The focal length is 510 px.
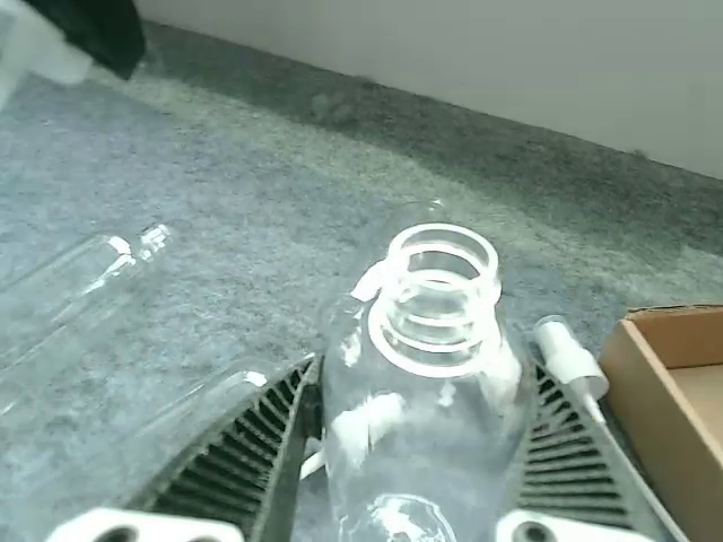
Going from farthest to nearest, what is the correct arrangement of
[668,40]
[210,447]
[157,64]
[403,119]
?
[157,64] > [403,119] > [668,40] > [210,447]

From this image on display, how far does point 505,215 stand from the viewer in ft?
1.10

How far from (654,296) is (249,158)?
274 mm

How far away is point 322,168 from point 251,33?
0.24 metres

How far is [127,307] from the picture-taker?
25.5 cm

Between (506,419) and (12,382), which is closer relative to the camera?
(506,419)

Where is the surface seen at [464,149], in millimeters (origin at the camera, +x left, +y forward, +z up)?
(-70, 393, 94)

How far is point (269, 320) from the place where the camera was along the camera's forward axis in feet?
0.84

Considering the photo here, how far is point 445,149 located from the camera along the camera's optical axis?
1.285 ft

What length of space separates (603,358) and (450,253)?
16.0 cm

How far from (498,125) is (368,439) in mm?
370

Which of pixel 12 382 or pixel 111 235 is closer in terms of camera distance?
pixel 12 382

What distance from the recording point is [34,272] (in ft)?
0.88

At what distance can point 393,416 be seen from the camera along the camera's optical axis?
0.350 ft

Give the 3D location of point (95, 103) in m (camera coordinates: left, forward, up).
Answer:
(0.222, 0.407, 0.134)

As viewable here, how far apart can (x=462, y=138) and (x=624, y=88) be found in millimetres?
123

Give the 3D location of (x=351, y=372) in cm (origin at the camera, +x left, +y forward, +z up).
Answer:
(0.5, 11.1, -2.2)

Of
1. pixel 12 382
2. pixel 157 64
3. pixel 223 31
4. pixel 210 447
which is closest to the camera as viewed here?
pixel 210 447

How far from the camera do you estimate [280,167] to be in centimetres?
35.8

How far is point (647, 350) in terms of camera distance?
0.20 meters

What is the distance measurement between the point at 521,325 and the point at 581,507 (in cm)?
18.8

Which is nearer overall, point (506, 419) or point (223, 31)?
point (506, 419)

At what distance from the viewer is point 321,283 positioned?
276 millimetres
